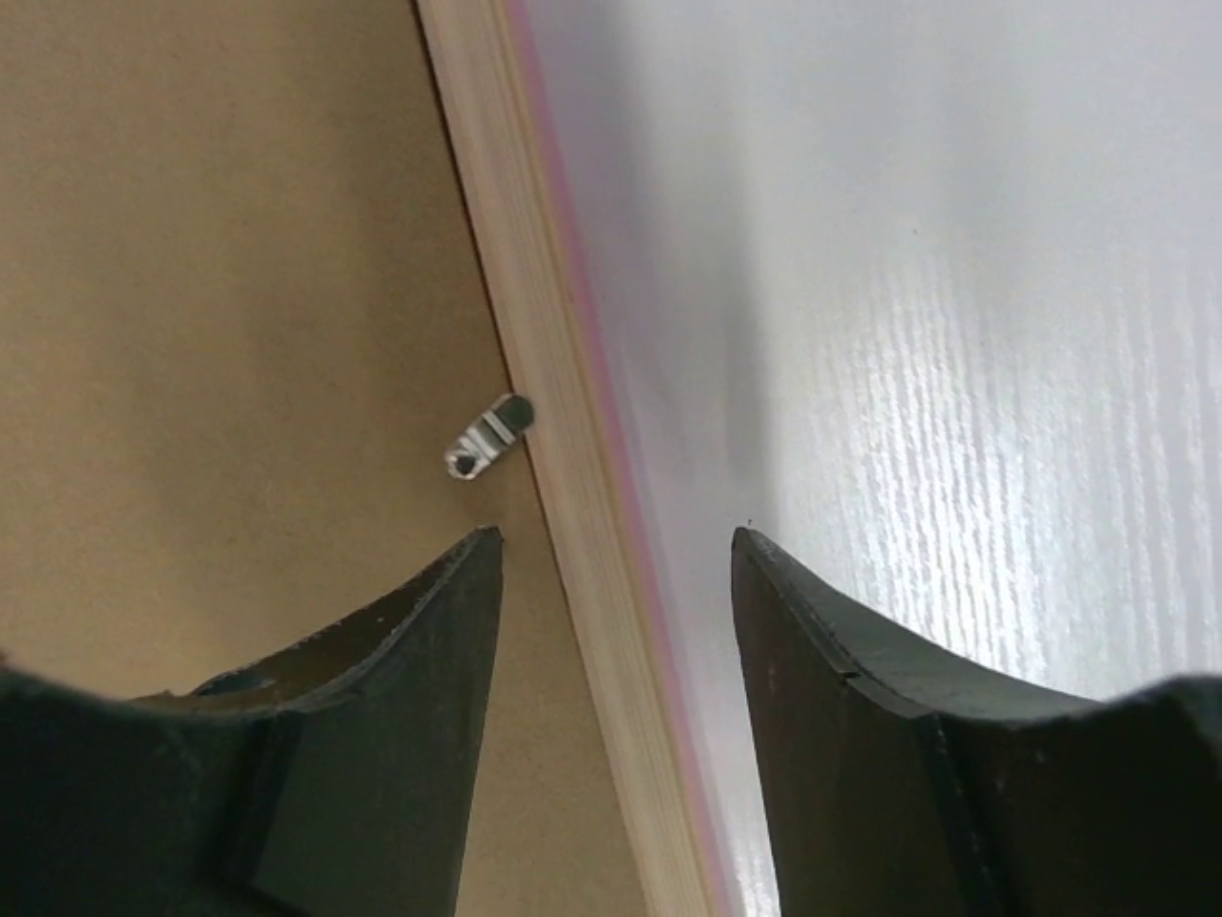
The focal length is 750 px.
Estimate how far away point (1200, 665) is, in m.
0.151
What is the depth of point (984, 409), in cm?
14.7
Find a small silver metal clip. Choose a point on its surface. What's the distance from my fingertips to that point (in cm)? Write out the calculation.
Where the fingertips would meet: pixel (604, 538), depth ≈ 14.9 cm
Small silver metal clip: pixel (499, 428), depth ≈ 15.8 cm
Forward = object depth − fingertip depth = 15.8 − 14.9 = 0.9 cm
Right of the fingertips ≈ -2.2 cm
Down from the fingertips ≈ -2.2 cm
Distance = √(forward² + right² + down²) = √(0.9² + (-2.2)² + (-2.2)²) = 3.2 cm
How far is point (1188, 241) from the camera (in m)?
0.135
